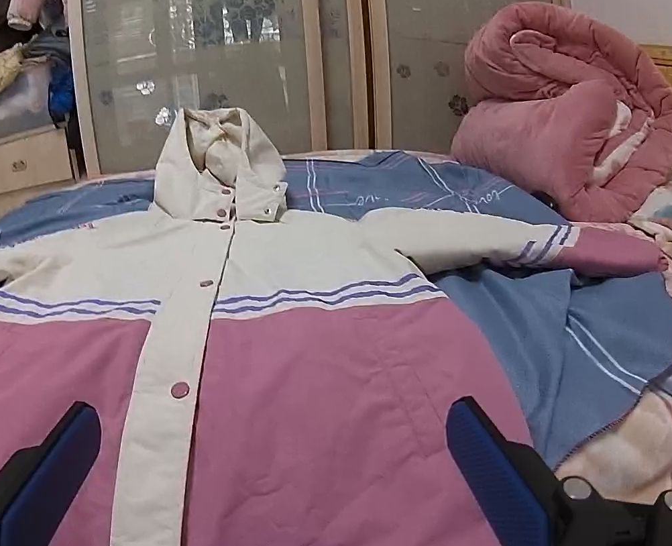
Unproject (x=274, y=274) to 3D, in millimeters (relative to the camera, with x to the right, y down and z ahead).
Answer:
(-67, 2, 450)

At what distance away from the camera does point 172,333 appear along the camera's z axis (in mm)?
339

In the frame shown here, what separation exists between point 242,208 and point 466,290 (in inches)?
14.37

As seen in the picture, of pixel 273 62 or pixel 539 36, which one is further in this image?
pixel 273 62

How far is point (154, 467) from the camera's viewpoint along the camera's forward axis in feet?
0.78

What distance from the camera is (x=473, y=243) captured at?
0.48 meters

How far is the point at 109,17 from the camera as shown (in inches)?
39.67

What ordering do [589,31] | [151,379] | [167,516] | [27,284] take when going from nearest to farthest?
1. [167,516]
2. [151,379]
3. [27,284]
4. [589,31]

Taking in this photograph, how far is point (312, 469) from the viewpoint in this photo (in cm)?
24.6

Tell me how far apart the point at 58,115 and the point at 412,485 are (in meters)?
1.50

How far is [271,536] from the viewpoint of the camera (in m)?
0.22

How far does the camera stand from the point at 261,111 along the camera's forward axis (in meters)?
1.26

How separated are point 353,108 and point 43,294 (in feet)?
3.84

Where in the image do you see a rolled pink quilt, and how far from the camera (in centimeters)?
(565, 130), 75.1 centimeters

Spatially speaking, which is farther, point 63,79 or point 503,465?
point 63,79

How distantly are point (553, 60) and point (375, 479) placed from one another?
1.00 m

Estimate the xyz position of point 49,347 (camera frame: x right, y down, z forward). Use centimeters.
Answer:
(-24.6, 6.4, 29.3)

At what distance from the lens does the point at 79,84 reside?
1.07m
